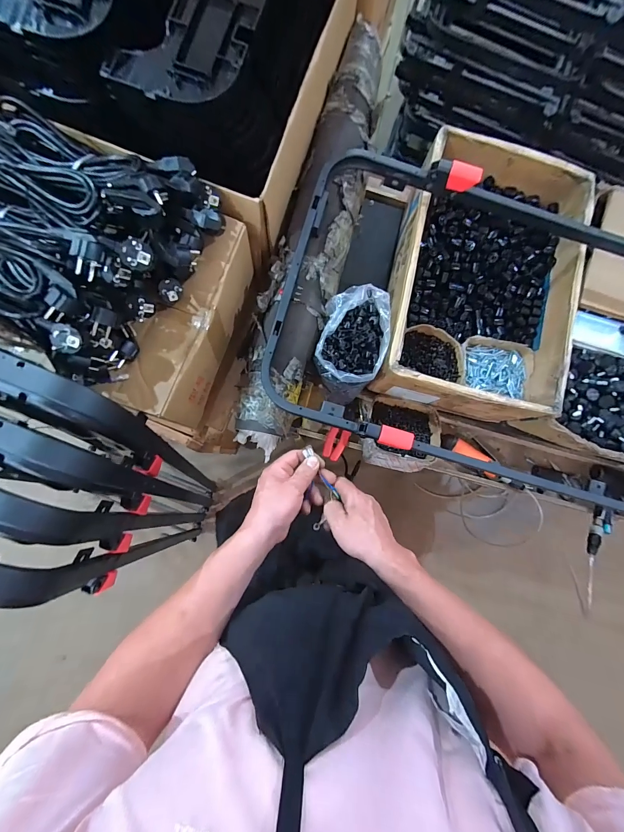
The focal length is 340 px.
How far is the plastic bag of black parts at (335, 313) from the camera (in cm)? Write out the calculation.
Edges: (367, 284), (338, 403)
Physical size ≈ 25.1 cm
Apparent size = √((367 - 338)² + (403 - 284)²) = 122 px
Distance = focal length × physical size / apparent size = 340 × 25.1 / 122 = 70.0 cm
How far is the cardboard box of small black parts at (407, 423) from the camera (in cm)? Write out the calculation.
Edges: (361, 440), (440, 439)
Physical size ≈ 17.6 cm
Apparent size = √((440 - 361)² + (440 - 439)²) = 79 px
Distance = focal length × physical size / apparent size = 340 × 17.6 / 79 = 75.7 cm
